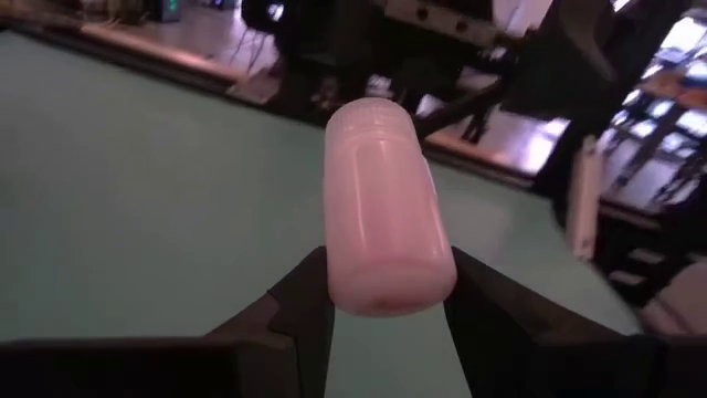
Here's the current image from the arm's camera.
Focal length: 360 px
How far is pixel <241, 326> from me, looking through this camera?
0.061 m

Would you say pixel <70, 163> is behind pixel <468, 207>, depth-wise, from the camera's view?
no

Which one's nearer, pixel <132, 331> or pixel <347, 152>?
pixel <347, 152>

